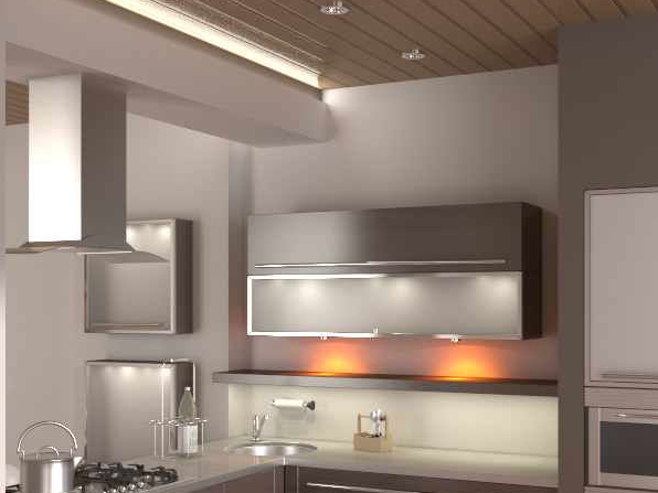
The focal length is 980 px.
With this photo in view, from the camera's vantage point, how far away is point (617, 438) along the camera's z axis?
3.69m

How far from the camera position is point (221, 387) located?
509cm

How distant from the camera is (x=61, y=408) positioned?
5.78 meters

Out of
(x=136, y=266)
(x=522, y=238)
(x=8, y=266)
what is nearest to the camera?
(x=522, y=238)

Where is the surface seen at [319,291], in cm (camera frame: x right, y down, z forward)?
(-4, 22, 467)

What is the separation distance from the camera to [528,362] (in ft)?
14.7

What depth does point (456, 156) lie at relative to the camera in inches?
185

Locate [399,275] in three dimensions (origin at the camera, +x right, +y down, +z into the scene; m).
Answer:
(0.32, 0.13, 4.47)

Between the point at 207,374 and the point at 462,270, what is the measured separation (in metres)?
1.57

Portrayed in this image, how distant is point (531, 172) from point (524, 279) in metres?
0.58

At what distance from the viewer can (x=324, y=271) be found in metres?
4.65

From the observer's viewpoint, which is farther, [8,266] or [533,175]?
[8,266]

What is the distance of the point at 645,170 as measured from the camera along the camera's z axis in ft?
12.2

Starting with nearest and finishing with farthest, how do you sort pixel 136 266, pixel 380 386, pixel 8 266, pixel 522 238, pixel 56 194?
pixel 56 194 < pixel 522 238 < pixel 380 386 < pixel 136 266 < pixel 8 266

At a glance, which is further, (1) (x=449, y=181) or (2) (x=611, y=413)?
(1) (x=449, y=181)

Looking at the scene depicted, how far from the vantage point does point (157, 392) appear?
5.08m

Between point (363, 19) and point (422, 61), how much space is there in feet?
2.30

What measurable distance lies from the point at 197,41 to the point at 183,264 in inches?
55.4

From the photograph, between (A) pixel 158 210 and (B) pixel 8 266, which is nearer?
(A) pixel 158 210

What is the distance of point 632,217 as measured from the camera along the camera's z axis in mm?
3727

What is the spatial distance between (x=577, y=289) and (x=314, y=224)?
1.40 m

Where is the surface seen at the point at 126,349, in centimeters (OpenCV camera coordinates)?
(-111, 57, 539)

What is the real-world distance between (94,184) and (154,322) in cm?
164
